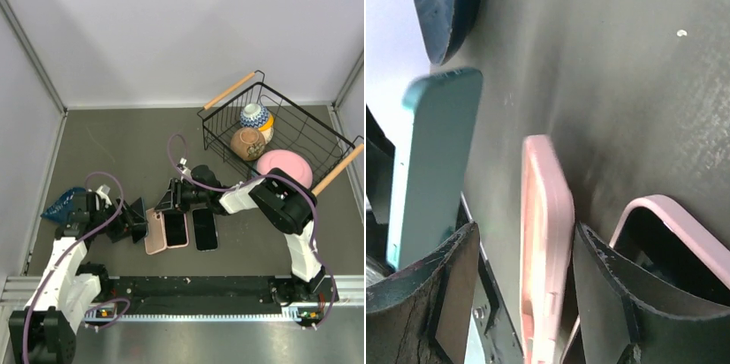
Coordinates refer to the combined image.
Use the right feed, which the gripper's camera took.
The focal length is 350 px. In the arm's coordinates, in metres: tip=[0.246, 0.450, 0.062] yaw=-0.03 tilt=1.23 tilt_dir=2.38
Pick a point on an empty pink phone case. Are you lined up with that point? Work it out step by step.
Empty pink phone case: pixel (548, 233)
Where the gripper would land, going straight down: (610, 217)
Gap right in the picture ≈ 0.022 m (measured in the arm's xy plane; from this camera angle, the point appears left of the landing spot)
Gap up in the picture ≈ 0.006 m (measured in the arm's xy plane; from this camera angle, the point appears below the landing spot)
Picture right, in the arm's axes = (cos(yaw), sin(yaw)) = (cos(-0.03), sin(-0.03)) = (1.000, -0.030)
Picture up, in the arm's axes = (-sin(yaw), cos(yaw)) = (0.030, 1.000)
Move = gap right · picture right + gap up · picture up = 0.022 · (1.000, -0.030) + 0.006 · (0.030, 1.000) = (0.022, 0.005) m
Goal = tip + move = (0.246, 0.450) + (0.022, 0.005) = (0.268, 0.455) m
Length of the move = √(0.022² + 0.005²) = 0.023 m
Lined up (within 0.02 m)? 0.023 ≥ 0.02, so no
